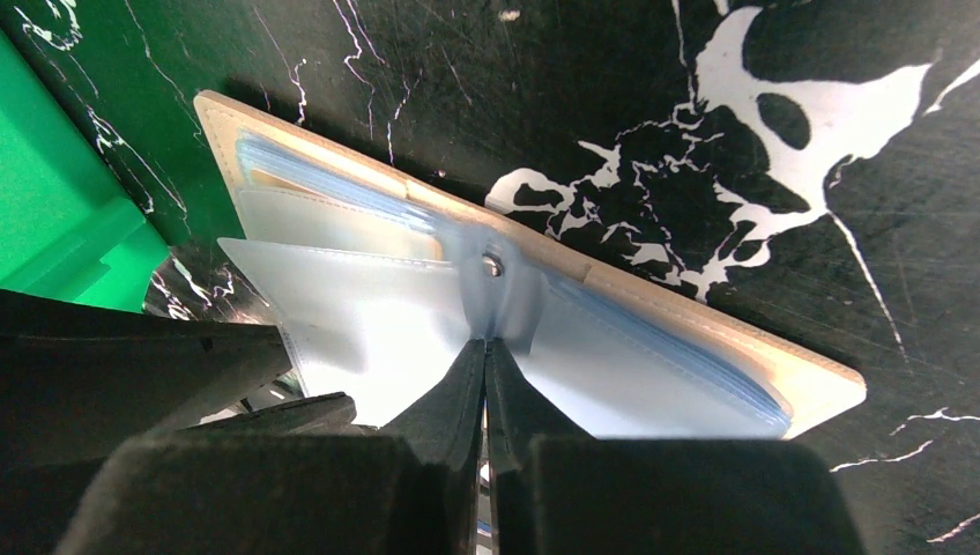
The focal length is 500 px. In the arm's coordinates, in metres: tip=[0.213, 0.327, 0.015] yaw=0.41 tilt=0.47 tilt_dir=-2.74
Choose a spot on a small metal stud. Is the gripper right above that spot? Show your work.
Small metal stud: at (492, 266)
Spot straight below the gripper: (489, 339)
Error right in the picture ~ 0.004 m
Error up in the picture ~ 0.042 m
Picture right, in the arm's axes = (cos(yaw), sin(yaw)) = (cos(0.41), sin(0.41)) = (0.917, 0.399)
Picture up, in the arm's axes = (-sin(yaw), cos(yaw)) = (-0.399, 0.917)
Move = error right * picture right + error up * picture up = 0.004 * (0.917, 0.399) + 0.042 * (-0.399, 0.917) = (-0.013, 0.040) m
New position = tip + move = (0.213, 0.327) + (-0.013, 0.040) = (0.200, 0.367) m
Distance to move = sqrt((-0.013)**2 + 0.040**2) = 0.042 m
Lined up (within 0.02 m)? 0.042 >= 0.02, so no
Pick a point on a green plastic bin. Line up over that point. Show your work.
Green plastic bin: at (59, 186)
Spot straight below the gripper: (489, 339)
Error right in the picture ~ -0.151 m
Error up in the picture ~ 0.018 m
Picture right, in the arm's axes = (cos(yaw), sin(yaw)) = (cos(0.41), sin(0.41)) = (0.917, 0.399)
Picture up, in the arm's axes = (-sin(yaw), cos(yaw)) = (-0.399, 0.917)
Move = error right * picture right + error up * picture up = -0.151 * (0.917, 0.399) + 0.018 * (-0.399, 0.917) = (-0.146, -0.044) m
New position = tip + move = (0.213, 0.327) + (-0.146, -0.044) = (0.067, 0.283) m
Distance to move = sqrt((-0.146)**2 + (-0.044)**2) = 0.152 m
Lined up before the move (within 0.02 m)? 0.152 >= 0.02, so no
